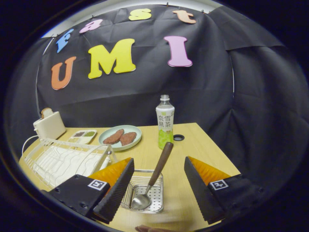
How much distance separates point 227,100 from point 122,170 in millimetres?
793

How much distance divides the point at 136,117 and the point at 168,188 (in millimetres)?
531

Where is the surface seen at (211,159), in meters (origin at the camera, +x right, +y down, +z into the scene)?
(0.185, 0.163, 0.275)

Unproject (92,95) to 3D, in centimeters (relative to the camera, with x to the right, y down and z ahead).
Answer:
(-43.0, -16.0, 60.8)

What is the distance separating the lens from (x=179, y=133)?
1.572ft

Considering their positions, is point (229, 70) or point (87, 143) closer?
point (87, 143)

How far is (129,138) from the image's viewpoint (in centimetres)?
43.1

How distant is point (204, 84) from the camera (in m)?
0.60

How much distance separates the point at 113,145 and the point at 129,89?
0.39 m

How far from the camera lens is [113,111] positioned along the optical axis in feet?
2.13

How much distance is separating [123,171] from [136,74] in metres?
0.61

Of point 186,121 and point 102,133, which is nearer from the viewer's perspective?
point 102,133

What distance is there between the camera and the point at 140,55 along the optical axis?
0.54m

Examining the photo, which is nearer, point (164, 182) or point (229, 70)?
point (164, 182)

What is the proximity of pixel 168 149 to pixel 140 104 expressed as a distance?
0.54m

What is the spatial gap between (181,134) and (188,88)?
1.123 feet

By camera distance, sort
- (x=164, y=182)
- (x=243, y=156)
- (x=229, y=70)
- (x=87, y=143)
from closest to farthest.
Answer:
(x=164, y=182) → (x=87, y=143) → (x=243, y=156) → (x=229, y=70)

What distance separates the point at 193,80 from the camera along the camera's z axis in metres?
0.60

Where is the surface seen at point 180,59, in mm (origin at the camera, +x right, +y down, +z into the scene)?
(159, -414, 545)

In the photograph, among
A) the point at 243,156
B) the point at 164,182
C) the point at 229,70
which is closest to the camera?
the point at 164,182

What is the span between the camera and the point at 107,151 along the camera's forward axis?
27.0cm

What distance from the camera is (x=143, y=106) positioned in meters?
0.65

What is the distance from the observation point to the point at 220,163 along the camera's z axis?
0.25 m
